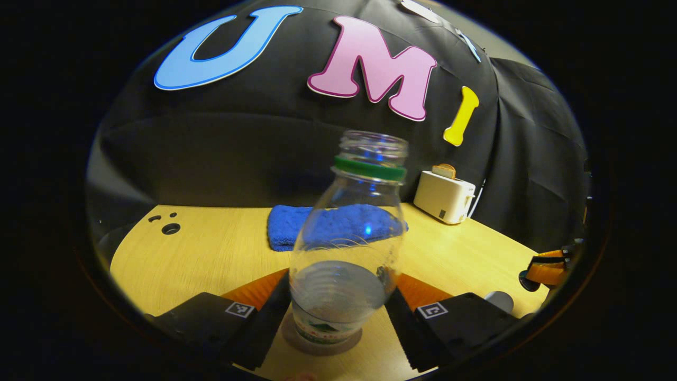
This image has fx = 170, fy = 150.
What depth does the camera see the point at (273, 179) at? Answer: 39.5 centimetres
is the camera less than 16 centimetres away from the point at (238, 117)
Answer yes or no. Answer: no
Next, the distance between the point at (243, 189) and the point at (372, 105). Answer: 41.3 centimetres
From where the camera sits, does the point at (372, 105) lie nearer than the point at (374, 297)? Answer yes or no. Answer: no
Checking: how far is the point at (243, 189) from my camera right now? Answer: 37.3 centimetres
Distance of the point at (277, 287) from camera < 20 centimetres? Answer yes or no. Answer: yes
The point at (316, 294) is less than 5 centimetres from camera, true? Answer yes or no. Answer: no
